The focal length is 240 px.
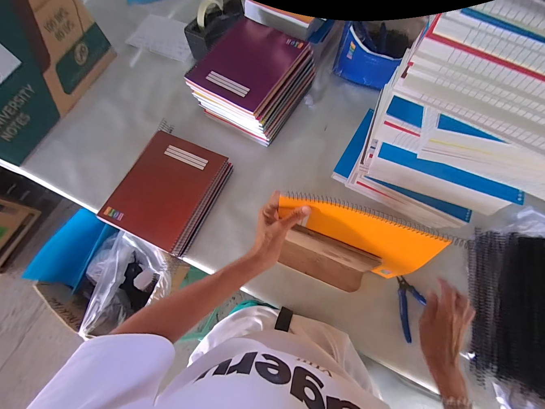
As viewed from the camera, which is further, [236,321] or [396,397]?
[396,397]

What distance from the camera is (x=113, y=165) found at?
1.966 ft

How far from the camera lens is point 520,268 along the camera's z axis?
19.00 inches

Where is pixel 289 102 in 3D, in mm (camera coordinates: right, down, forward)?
(42, -256, 601)

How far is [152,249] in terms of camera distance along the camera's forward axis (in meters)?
0.610

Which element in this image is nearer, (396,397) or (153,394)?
(153,394)

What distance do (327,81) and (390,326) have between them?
618 millimetres

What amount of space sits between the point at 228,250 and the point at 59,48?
0.624 metres

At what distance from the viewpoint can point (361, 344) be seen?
0.471 metres

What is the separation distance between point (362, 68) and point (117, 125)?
2.104 feet

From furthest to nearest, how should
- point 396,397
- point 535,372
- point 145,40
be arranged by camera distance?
1. point 145,40
2. point 396,397
3. point 535,372

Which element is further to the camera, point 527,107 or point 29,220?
point 29,220

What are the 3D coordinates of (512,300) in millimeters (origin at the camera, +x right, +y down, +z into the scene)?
(464, 186, 465)

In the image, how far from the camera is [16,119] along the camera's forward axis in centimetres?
55.1

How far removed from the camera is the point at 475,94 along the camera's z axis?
0.230m

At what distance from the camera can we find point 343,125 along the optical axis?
611 millimetres

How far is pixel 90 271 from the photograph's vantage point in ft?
2.028

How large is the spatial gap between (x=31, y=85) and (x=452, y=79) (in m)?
0.808

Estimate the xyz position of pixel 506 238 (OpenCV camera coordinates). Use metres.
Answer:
(0.495, 0.073, 0.509)

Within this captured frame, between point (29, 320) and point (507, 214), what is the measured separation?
1887mm

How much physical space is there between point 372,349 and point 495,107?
444 millimetres

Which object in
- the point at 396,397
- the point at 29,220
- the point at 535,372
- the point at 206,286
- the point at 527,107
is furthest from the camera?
the point at 29,220

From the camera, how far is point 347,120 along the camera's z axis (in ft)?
2.009
